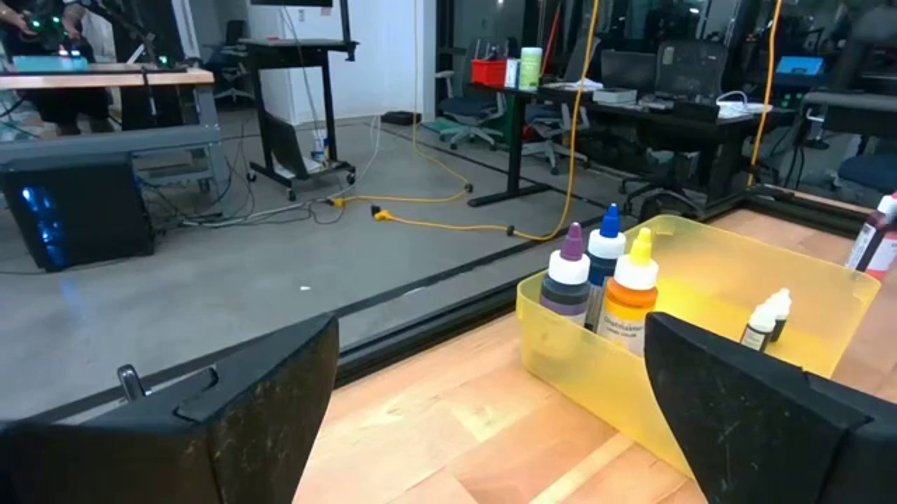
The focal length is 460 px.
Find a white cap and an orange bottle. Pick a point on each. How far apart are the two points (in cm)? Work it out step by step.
White cap: pixel (568, 272), depth ≈ 30.9 cm
Orange bottle: pixel (631, 293), depth ≈ 30.2 cm
Offset across the image ≈ 4.3 cm
Depth offset = 30.9 - 30.2 = 0.7 cm
Straight-line distance = sqrt(offset across the image^2 + depth offset^2) = sqrt(4.3^2 + 0.7^2) = 4.4 cm
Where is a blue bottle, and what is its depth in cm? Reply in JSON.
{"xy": [606, 251], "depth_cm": 34.3}
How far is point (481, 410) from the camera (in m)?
0.317
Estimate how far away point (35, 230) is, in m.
2.083
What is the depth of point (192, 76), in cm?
189.5
